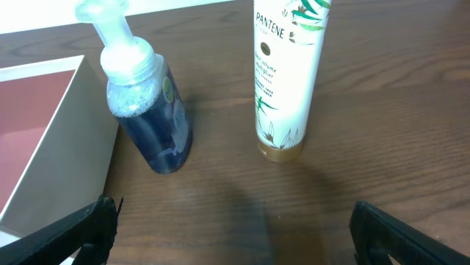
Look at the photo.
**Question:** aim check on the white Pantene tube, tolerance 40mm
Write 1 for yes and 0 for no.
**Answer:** 0

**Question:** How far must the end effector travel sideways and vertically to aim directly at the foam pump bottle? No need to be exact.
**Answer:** left: 71mm, up: 15mm

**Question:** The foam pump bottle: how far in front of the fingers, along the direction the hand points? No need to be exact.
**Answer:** about 111mm

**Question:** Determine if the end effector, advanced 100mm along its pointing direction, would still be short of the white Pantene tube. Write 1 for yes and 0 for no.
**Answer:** 0

